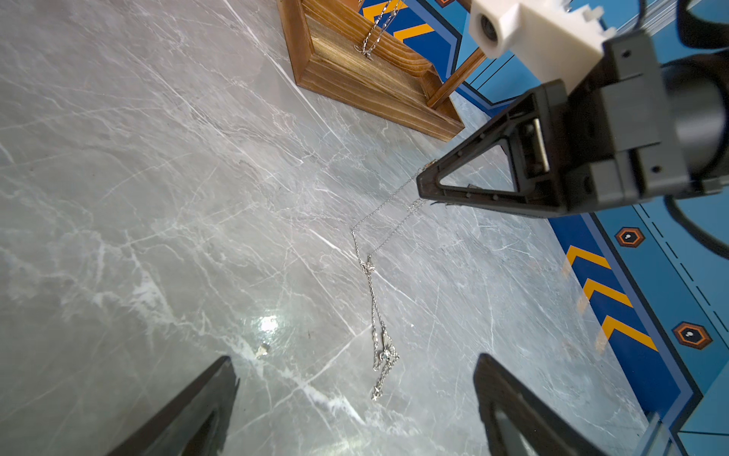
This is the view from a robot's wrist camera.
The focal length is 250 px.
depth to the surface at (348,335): 0.193 m
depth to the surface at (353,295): 0.210 m
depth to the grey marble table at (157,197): 0.158 m
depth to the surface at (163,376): 0.127 m
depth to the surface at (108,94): 0.165 m
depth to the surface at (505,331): 0.317 m
